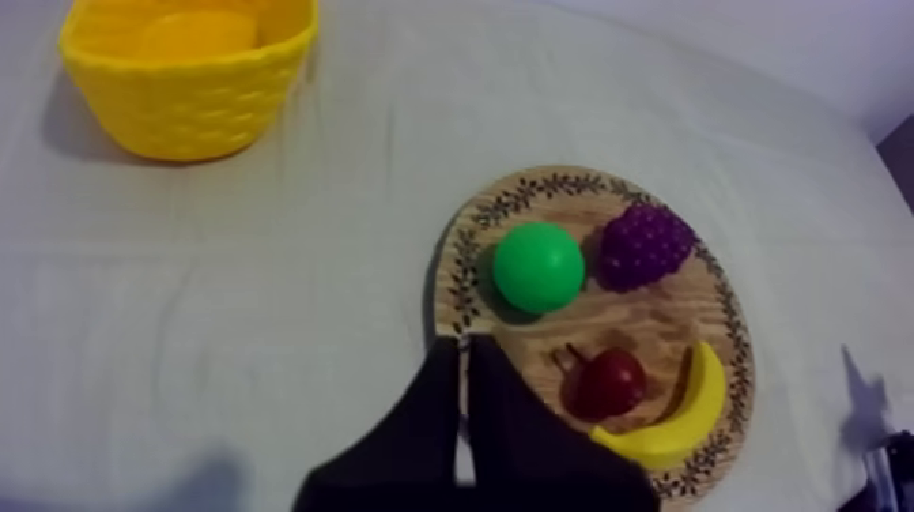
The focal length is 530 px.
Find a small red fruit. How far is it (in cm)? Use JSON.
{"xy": [611, 390], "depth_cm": 36.4}
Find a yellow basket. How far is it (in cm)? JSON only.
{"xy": [185, 110], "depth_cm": 32.2}
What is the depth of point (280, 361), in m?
0.336
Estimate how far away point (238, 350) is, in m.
0.329
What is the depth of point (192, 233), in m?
0.360
